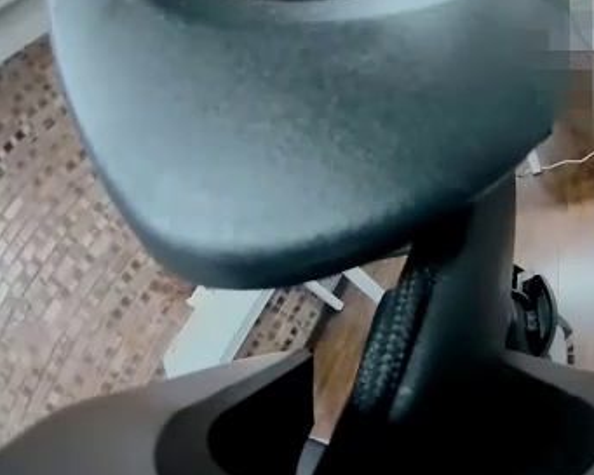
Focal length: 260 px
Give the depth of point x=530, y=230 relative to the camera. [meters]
0.92
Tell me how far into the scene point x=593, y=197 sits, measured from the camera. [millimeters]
697
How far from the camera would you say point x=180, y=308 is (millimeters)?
1336
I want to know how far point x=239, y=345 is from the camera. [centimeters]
89
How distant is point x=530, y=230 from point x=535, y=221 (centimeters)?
6
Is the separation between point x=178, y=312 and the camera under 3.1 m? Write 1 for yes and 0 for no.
1
